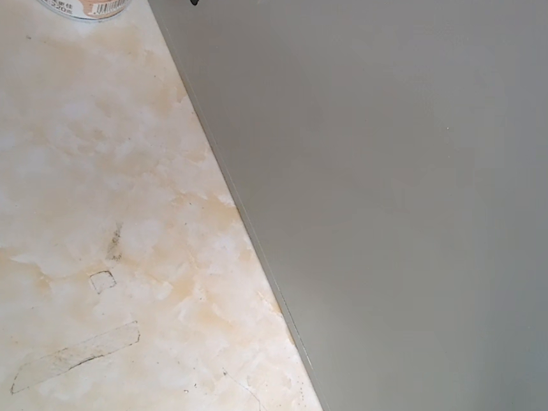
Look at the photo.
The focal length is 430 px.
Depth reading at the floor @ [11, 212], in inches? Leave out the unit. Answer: 10.0
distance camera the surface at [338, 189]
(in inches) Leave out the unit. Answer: 8.7
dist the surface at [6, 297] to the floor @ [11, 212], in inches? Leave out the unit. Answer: 1.8
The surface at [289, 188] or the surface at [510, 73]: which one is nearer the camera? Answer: surface at [510, 73]
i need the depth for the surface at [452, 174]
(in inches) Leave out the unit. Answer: 6.5
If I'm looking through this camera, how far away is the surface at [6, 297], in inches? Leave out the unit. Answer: 9.6
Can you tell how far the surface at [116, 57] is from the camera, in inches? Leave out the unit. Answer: 11.9
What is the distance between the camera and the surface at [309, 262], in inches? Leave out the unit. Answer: 10.5
